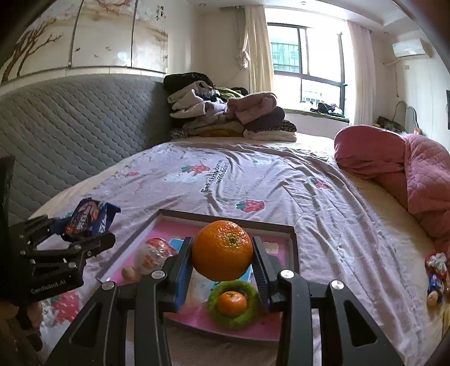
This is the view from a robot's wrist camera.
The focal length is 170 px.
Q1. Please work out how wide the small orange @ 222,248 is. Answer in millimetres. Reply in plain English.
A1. The physical width of the small orange @ 222,248 comes out to 38 mm.

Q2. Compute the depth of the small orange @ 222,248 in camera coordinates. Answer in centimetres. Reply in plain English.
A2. From the lens, the small orange @ 222,248 is about 9.8 cm away.

